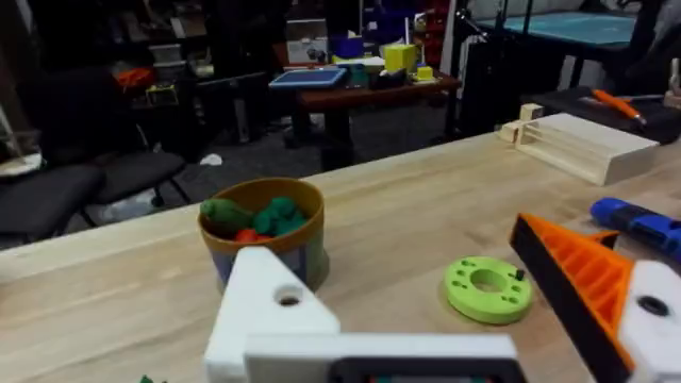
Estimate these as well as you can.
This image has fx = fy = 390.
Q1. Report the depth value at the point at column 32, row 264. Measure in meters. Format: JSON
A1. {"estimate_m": 0.532}

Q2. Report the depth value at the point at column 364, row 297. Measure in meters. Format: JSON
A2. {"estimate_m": 0.435}

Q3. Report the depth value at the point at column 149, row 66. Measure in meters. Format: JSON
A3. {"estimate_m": 3.572}

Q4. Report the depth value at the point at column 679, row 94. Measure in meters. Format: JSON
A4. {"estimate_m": 0.767}

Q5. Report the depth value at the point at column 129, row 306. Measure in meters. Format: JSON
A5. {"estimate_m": 0.447}

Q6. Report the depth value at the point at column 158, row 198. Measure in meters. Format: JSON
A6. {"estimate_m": 2.304}

